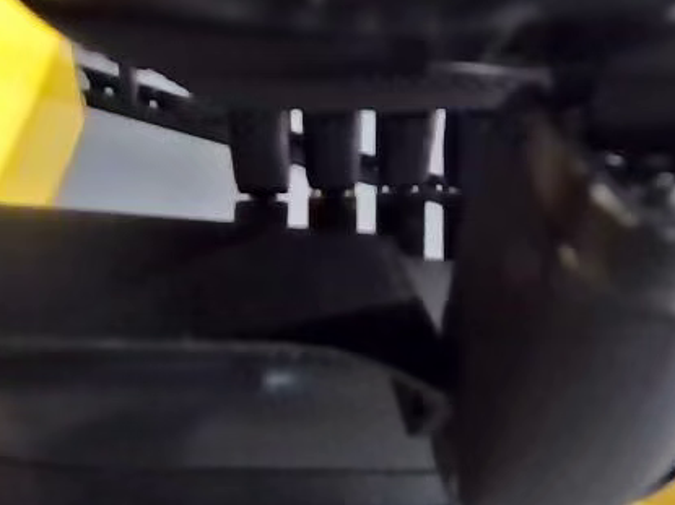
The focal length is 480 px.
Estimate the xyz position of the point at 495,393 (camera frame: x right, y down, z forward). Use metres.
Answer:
(0.021, 0.019, 0.064)

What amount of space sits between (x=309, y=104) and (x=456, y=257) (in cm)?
3.0

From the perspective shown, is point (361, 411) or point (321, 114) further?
point (321, 114)

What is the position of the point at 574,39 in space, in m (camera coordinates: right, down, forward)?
(0.023, -0.021, 0.047)

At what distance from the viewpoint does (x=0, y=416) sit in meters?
0.09

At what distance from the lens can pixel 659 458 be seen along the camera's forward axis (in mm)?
60

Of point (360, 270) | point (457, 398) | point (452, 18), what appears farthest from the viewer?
point (360, 270)

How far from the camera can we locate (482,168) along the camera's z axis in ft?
0.20

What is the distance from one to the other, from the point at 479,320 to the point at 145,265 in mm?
59

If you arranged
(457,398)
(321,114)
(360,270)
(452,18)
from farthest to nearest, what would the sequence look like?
1. (321,114)
2. (360,270)
3. (457,398)
4. (452,18)

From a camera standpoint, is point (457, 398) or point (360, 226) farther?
point (360, 226)

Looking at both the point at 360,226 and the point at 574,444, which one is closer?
the point at 574,444

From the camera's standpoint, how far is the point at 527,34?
1.86 inches

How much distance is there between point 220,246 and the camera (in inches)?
3.61

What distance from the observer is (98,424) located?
0.311 feet

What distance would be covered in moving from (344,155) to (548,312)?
0.272ft

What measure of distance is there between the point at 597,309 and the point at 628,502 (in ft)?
0.11

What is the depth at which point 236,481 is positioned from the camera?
0.10m

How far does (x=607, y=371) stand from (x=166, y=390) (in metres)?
0.07

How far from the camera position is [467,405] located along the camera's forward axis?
0.07 m

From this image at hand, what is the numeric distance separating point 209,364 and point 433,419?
42 mm

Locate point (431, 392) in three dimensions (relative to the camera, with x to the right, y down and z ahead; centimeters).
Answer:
(1.5, 2.2, 7.5)

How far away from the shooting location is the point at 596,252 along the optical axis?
48mm
